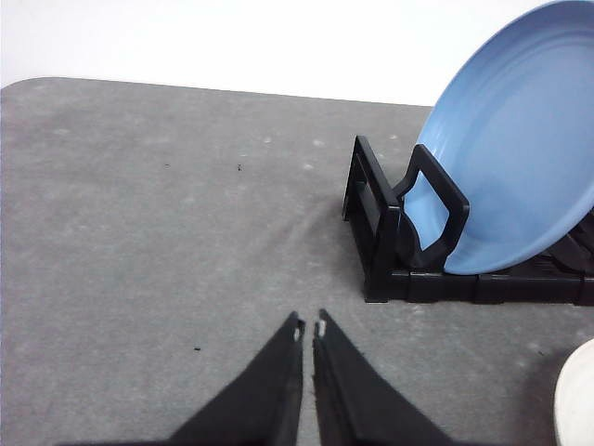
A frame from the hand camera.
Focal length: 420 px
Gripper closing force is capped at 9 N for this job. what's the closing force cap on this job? The closing force is capped at 9 N.
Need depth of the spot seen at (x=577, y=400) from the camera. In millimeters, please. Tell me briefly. 225 mm from the camera.
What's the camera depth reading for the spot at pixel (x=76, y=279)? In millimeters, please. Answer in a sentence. That's 289 mm.
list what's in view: A blue plate in a black rack, a white round object at the right edge, a grey tabletop and dark gripper fingers.
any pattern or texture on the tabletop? mottled grey with a few dark specks
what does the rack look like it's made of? black plastic, maybe painted wood
